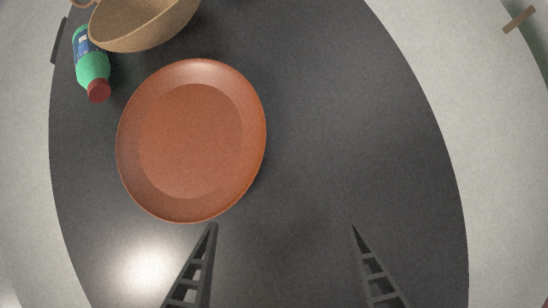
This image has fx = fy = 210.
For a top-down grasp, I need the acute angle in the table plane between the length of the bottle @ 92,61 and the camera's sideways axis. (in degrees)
52
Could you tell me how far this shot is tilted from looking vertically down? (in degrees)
7
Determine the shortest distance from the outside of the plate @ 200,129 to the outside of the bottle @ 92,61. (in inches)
1.7
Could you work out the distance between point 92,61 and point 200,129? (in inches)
6.8
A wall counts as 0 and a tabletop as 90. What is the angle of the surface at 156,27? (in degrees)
9
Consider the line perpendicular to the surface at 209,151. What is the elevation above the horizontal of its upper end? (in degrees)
90
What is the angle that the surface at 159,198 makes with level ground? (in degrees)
30
